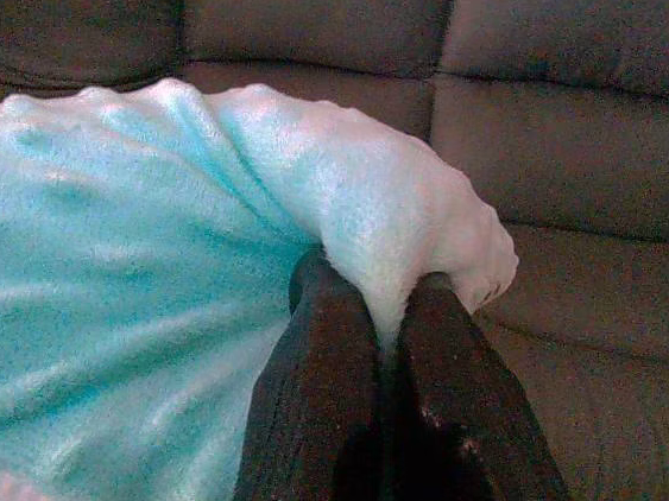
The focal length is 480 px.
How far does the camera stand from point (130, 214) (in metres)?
0.103

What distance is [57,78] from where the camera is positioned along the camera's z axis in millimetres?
876

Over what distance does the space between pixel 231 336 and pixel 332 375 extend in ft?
0.156

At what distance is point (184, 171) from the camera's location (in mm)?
107

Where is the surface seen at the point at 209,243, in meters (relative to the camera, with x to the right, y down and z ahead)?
(-0.028, -0.001, 0.107)

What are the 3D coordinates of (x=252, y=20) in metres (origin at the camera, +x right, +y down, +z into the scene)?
(-0.147, -0.412, 0.840)

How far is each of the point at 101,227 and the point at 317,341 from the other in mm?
62

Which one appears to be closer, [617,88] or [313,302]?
[313,302]

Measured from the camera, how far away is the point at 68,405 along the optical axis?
87mm

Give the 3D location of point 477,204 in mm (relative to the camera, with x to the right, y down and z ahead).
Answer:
(32, -10, 106)

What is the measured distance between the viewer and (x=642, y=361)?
57.1 centimetres

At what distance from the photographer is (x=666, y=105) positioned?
0.790 metres

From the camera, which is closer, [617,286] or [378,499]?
[378,499]

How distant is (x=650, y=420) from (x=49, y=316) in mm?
579

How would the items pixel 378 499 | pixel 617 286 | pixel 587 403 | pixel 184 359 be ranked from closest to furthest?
pixel 378 499, pixel 184 359, pixel 587 403, pixel 617 286

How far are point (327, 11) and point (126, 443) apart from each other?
2.811ft

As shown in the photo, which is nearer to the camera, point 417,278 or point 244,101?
point 417,278

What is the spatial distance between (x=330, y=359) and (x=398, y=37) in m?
0.857

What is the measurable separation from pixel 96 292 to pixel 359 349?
62 mm

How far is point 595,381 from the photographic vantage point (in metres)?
0.544

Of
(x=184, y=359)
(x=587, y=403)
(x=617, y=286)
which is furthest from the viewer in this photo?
(x=617, y=286)

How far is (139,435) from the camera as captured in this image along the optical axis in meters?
0.085

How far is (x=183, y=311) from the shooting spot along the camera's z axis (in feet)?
0.340
